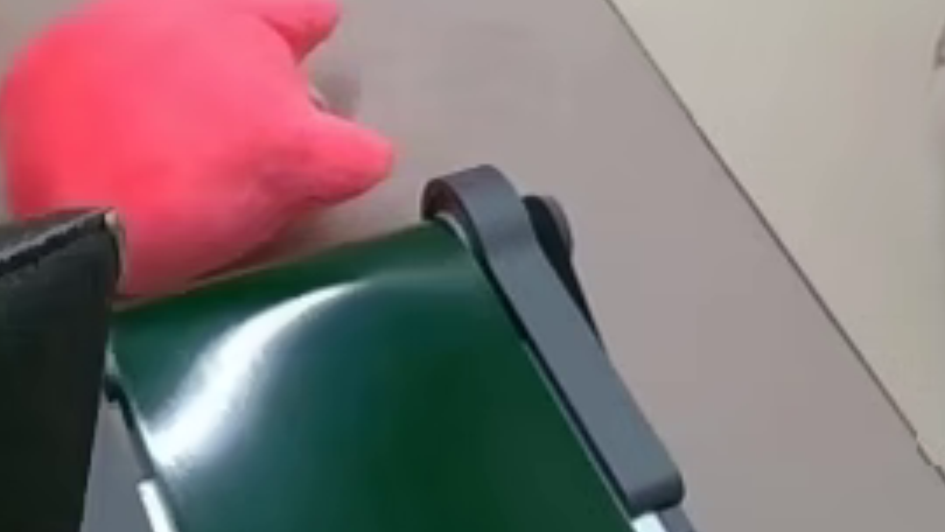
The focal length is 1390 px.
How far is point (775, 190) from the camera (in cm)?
41.1
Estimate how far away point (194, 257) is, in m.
0.339
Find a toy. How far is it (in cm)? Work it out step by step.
Pixel: (162, 106)
Edge pixels: (8, 189), (306, 77)
Size in pixels = sqrt((306 - 8)^2 + (189 - 77)^2) = 318 px
Real size ≈ 8.1 cm
Depth = focal length * real size / size in pixels = 1390 * 8.1 / 318 = 35.4 cm
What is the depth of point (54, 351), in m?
0.086
